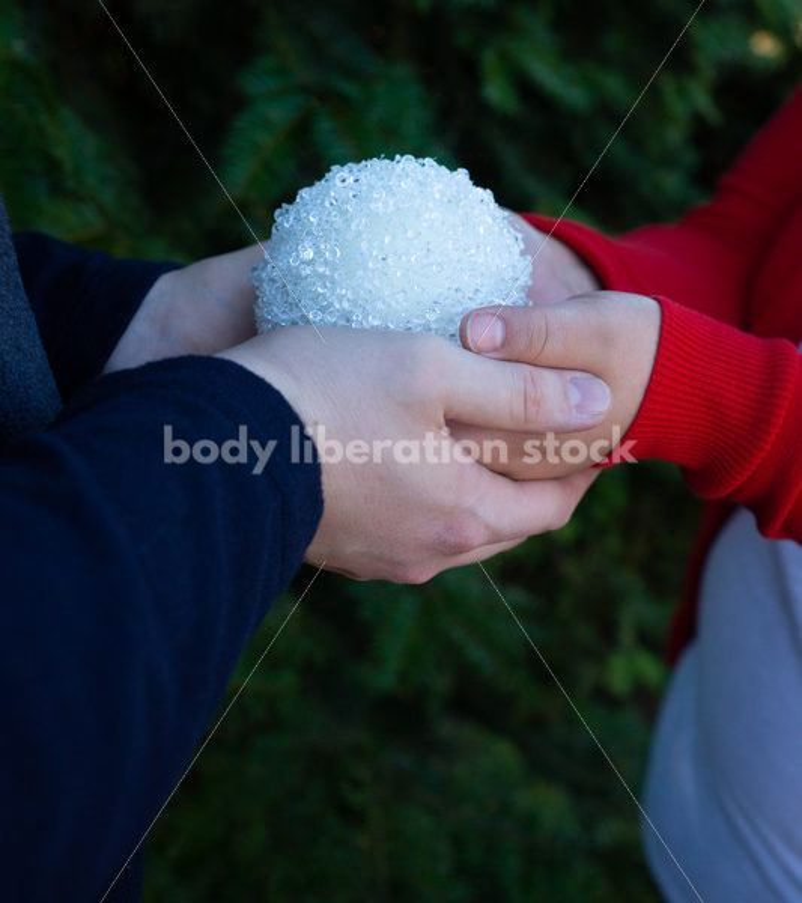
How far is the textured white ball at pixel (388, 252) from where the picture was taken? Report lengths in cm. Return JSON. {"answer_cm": 53.2}
